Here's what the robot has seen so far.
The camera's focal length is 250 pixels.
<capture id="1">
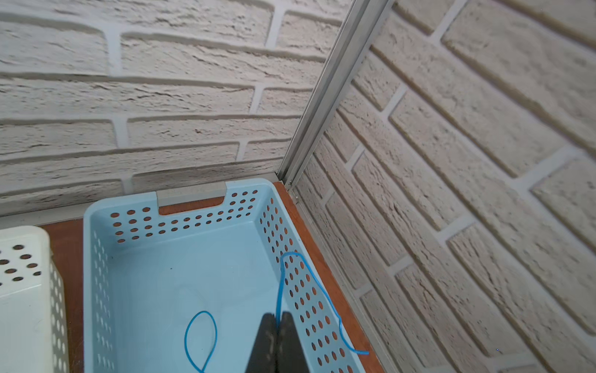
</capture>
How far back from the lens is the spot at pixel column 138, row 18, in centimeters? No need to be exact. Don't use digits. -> twenty-one centimetres
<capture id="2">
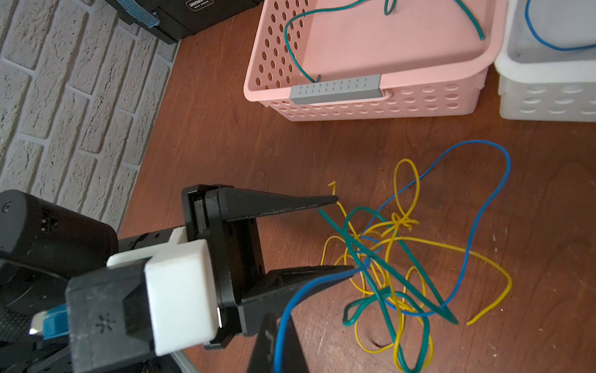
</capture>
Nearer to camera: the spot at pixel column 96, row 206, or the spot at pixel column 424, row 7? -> the spot at pixel column 424, row 7
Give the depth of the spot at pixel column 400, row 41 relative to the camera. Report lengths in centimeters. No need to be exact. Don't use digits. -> twenty-seven centimetres
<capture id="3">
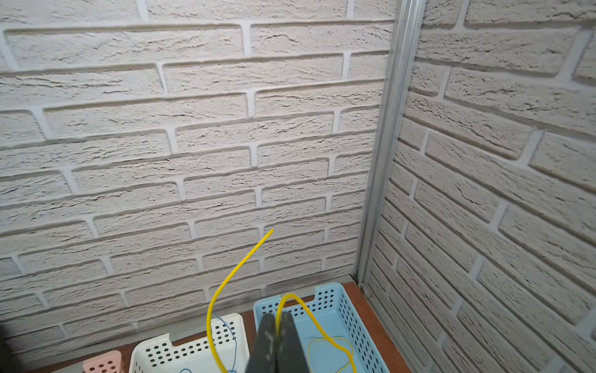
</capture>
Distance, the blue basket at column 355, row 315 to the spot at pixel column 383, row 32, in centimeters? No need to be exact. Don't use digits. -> fifty-one centimetres
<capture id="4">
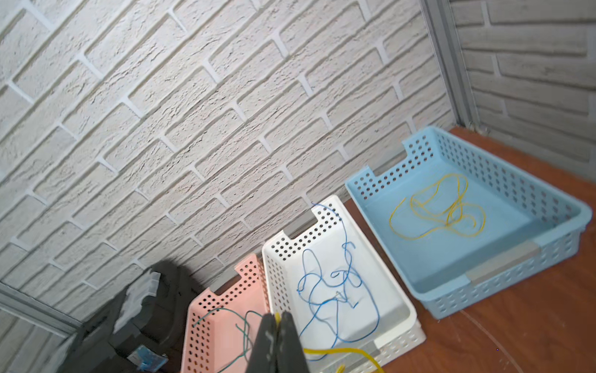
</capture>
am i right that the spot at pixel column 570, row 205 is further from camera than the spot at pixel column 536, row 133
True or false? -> false
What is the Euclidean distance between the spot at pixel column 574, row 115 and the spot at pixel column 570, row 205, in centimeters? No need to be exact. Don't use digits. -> nineteen centimetres
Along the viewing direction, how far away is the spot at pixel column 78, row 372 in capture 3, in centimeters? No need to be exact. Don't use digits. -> forty-one centimetres
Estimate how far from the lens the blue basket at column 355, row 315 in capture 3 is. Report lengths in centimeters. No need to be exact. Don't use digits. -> fifty-two centimetres
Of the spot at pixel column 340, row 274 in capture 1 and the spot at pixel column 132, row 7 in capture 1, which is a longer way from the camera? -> the spot at pixel column 340, row 274 in capture 1
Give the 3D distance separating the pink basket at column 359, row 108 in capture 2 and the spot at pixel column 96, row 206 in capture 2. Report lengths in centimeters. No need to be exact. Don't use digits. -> sixty-one centimetres
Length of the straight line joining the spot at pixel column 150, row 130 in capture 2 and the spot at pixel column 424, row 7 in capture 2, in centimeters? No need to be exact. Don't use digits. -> sixty centimetres
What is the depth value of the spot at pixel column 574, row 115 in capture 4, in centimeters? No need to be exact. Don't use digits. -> forty-two centimetres
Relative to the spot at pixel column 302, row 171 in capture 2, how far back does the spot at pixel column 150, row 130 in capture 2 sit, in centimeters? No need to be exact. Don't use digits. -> thirty centimetres
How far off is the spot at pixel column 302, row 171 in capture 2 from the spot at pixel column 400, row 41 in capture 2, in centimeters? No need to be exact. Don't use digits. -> sixteen centimetres
